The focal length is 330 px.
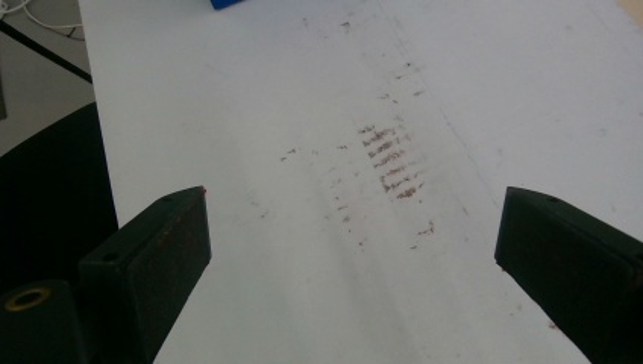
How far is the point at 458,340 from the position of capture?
0.781 feet

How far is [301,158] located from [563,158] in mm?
220

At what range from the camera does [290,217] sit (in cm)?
27.3

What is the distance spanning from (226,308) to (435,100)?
249 millimetres

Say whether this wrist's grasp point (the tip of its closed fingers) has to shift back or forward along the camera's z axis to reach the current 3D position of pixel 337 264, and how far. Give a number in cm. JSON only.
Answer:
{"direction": "forward", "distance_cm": 14.7}

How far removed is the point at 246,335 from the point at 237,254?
62 millimetres

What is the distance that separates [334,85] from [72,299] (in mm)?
279

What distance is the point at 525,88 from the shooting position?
294mm

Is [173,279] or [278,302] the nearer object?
[173,279]

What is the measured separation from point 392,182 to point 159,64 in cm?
25.6

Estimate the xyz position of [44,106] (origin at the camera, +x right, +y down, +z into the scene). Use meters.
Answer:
(-0.956, -0.258, 1.132)

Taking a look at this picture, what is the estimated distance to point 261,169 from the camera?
28.7 centimetres

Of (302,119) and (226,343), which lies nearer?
(226,343)

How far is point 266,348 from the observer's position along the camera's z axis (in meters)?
0.246

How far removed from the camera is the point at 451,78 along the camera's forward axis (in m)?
0.302

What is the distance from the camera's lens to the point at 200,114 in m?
0.308

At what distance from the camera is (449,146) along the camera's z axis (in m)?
0.282

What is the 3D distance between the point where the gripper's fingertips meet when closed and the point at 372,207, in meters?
0.162

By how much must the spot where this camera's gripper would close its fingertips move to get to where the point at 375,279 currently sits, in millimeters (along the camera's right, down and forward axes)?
(33, 69, 142)

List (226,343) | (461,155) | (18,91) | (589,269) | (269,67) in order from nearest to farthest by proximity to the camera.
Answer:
(589,269) < (226,343) < (461,155) < (269,67) < (18,91)

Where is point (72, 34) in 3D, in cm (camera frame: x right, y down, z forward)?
(-93.2, -55.3, 122.6)

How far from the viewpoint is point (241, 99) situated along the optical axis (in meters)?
0.310

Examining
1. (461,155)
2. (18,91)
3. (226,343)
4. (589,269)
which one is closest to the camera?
(589,269)

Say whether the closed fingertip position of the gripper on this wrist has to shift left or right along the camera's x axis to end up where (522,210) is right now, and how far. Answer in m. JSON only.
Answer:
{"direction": "right", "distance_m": 0.044}

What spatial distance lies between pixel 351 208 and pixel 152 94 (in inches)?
8.71

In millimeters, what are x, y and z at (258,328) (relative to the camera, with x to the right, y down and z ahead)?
(-47, 112, 250)

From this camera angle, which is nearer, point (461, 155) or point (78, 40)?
point (461, 155)
